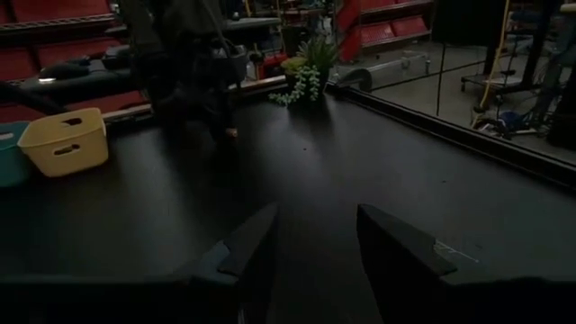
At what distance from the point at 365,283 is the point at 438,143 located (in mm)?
274

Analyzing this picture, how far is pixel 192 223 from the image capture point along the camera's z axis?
1.033ft

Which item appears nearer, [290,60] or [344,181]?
[344,181]

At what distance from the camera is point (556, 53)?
2051mm

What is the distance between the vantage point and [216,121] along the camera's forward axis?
479 mm

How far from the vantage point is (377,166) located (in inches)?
15.13

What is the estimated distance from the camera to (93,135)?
17.21 inches

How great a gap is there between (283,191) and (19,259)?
0.278 meters

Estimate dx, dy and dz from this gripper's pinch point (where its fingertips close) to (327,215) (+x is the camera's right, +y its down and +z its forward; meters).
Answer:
(0.028, 0.036, 0.198)

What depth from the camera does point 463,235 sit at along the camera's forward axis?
26.7cm

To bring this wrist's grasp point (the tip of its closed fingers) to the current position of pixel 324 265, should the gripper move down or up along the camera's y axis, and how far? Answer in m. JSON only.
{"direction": "down", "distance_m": 0.070}

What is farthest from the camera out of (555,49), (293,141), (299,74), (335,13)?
(335,13)

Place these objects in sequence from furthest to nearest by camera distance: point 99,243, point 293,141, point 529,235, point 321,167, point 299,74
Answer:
point 299,74 > point 293,141 > point 321,167 > point 99,243 > point 529,235

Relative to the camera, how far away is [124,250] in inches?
11.35

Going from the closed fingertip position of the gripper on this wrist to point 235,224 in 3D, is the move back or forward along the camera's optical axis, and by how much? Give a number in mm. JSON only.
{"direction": "forward", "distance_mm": 199}

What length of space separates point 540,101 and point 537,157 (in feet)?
7.897

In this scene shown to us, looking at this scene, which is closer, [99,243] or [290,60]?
[99,243]

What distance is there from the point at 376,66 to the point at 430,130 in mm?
3133

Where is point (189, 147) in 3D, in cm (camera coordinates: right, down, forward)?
(-16.9, -2.7, 48.7)

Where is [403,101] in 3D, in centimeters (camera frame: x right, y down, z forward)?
(109.7, -60.2, 283.2)

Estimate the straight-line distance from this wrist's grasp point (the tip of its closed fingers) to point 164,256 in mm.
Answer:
224

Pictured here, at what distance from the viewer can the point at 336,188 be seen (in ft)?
1.142

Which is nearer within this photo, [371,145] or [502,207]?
[502,207]

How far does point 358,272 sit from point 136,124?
543 millimetres

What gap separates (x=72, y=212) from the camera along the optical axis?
0.352 metres

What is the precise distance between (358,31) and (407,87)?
0.803 meters

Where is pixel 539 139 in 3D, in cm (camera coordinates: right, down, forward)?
(174.5, -16.3, 202.8)
